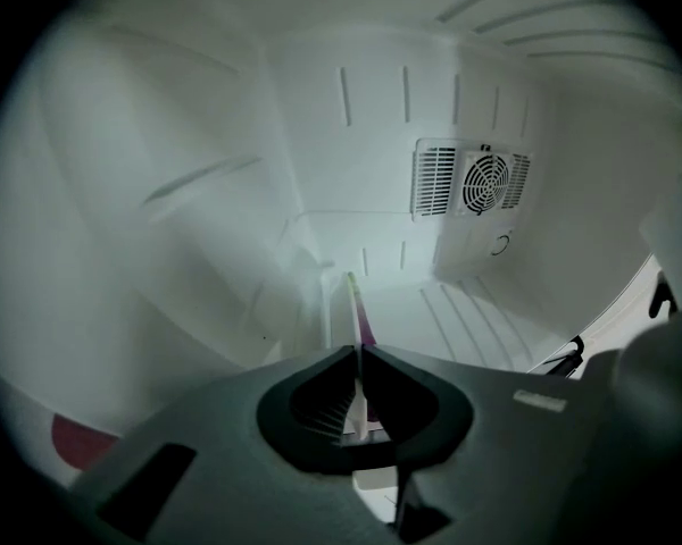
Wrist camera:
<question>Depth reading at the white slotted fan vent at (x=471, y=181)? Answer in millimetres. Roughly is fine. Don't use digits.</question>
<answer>one hundred sixty-nine millimetres</answer>
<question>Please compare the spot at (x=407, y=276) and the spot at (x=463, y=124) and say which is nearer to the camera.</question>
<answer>the spot at (x=463, y=124)</answer>
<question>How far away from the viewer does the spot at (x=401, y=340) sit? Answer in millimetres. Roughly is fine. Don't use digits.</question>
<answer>two hundred twenty-two millimetres</answer>
